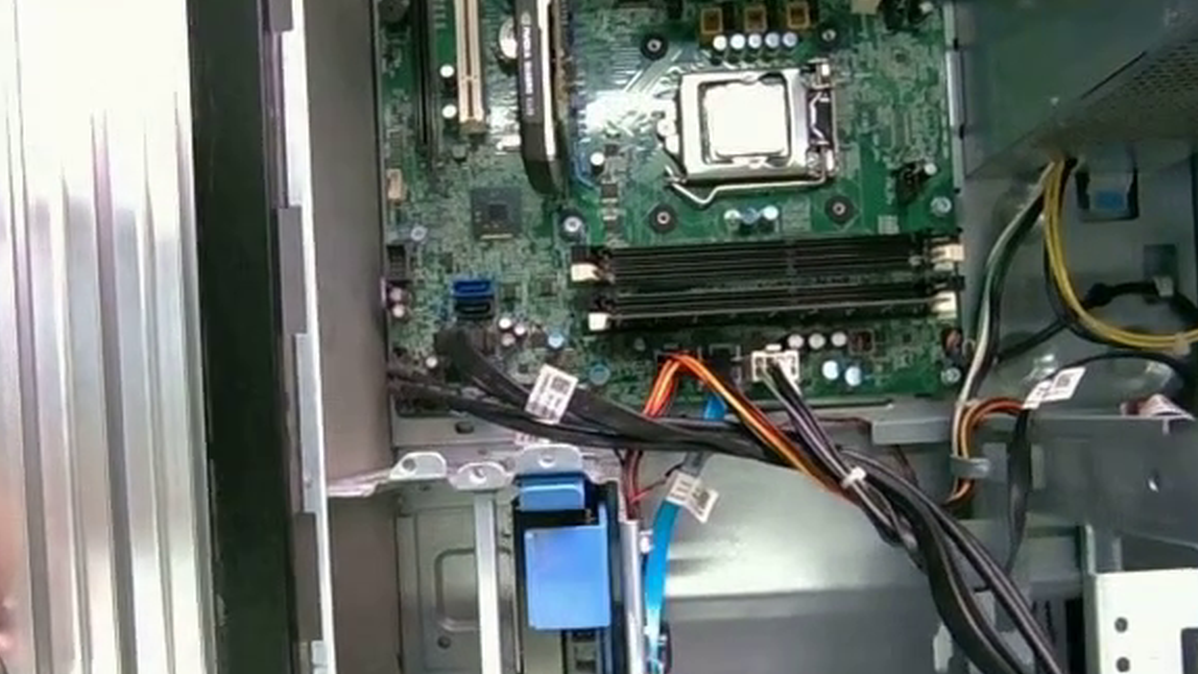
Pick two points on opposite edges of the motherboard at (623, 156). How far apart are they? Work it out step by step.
Physical size: about 24.3 cm
Endpoints: (385, 156), (950, 156)
Size in the image = 950 - 385 = 565 px
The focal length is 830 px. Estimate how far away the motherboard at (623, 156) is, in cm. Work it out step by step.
Distance = focal length * physical size / size in the image = 830 * 24.3 / 565 = 35.7 cm
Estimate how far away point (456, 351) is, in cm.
30.5
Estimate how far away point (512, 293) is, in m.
0.352
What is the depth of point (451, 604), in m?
0.368
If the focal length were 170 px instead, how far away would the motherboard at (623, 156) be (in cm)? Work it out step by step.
Distance = focal length * physical size / size in the image = 170 * 24.3 / 565 = 7.3 cm
